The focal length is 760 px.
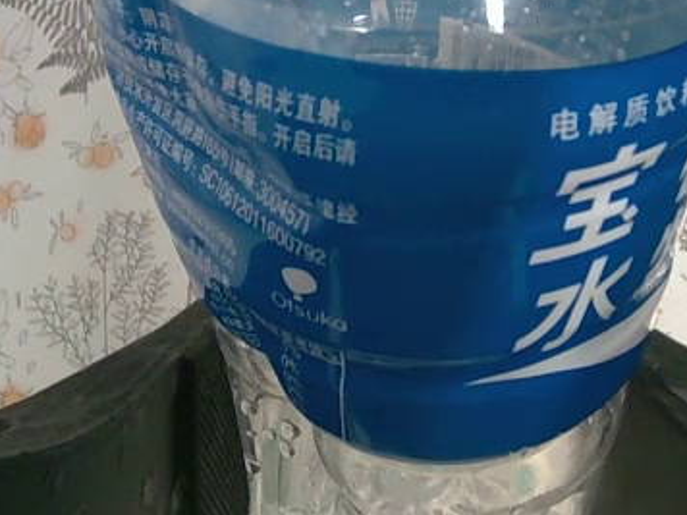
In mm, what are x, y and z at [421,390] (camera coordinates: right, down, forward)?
(8, 13, 73)

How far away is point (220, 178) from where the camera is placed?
2.70 inches

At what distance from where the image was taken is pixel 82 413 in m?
0.085

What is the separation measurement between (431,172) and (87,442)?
4.3 centimetres

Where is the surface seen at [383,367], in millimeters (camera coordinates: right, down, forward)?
(4, 10, 72)

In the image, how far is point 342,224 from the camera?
0.204 feet

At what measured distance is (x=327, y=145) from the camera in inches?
2.29

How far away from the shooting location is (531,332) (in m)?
0.070

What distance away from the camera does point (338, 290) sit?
0.067 m

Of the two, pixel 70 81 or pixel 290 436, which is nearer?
pixel 290 436

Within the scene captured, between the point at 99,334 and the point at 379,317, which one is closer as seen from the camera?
the point at 379,317

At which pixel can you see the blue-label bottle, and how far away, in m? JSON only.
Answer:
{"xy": [437, 232], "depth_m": 0.061}

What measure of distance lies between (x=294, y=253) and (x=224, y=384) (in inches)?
2.12

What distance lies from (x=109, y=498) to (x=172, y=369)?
2.4 centimetres

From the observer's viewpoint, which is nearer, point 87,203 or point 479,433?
point 479,433

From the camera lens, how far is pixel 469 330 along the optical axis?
68 millimetres

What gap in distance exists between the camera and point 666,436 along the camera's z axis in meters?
0.082
